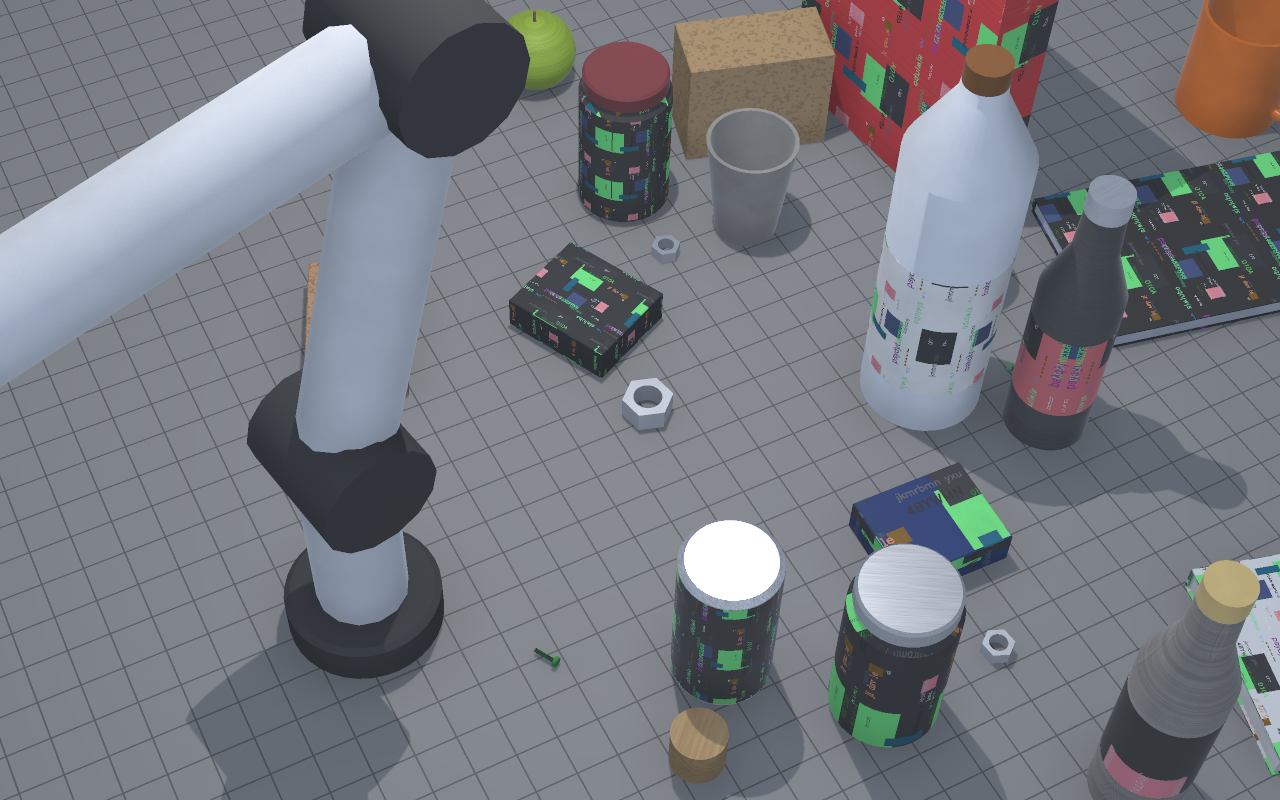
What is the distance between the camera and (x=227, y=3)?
165.5 centimetres

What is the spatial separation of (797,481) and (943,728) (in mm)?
211

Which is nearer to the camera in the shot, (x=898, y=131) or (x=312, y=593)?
(x=312, y=593)

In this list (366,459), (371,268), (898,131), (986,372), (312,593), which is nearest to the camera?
(371,268)

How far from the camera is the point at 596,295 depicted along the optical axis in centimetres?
142.1

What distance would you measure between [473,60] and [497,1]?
763 mm

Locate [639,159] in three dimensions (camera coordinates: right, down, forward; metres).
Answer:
(0.000, -0.180, 1.448)

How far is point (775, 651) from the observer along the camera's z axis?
1.270 metres

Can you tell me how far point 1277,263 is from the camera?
4.845 feet

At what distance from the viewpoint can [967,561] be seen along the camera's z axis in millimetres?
1296

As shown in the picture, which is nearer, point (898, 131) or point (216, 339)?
point (216, 339)

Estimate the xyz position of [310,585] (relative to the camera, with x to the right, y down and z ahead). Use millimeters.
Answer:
(-213, 120, 1252)

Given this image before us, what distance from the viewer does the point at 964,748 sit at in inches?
48.37

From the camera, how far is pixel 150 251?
901mm

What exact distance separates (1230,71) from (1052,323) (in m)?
0.378

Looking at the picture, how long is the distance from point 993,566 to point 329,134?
603mm

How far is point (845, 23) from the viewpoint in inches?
59.48
